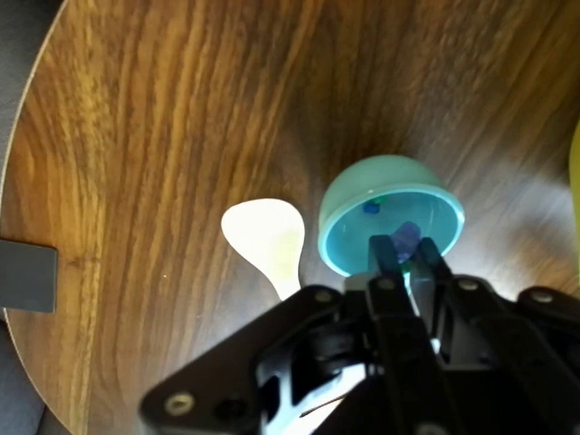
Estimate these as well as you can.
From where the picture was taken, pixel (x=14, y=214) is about twenty-one centimetres away.
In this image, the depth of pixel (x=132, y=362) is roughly twenty-nine centimetres.
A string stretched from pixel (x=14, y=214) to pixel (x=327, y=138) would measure fourteen centimetres.
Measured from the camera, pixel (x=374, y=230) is twenty-one centimetres away.
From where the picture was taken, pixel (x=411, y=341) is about nine centimetres away.
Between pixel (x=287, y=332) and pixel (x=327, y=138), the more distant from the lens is pixel (x=327, y=138).
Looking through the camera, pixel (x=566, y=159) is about twenty-one centimetres away.
